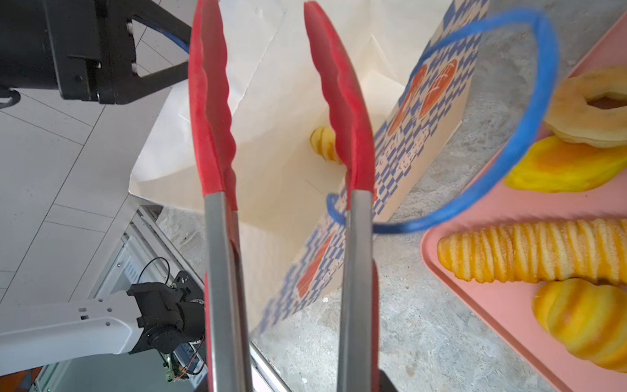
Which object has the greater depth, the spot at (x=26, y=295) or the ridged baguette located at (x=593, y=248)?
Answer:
The spot at (x=26, y=295).
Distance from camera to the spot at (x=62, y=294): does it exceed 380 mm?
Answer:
Yes.
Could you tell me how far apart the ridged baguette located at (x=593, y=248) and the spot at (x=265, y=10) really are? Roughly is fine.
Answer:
About 368 mm.
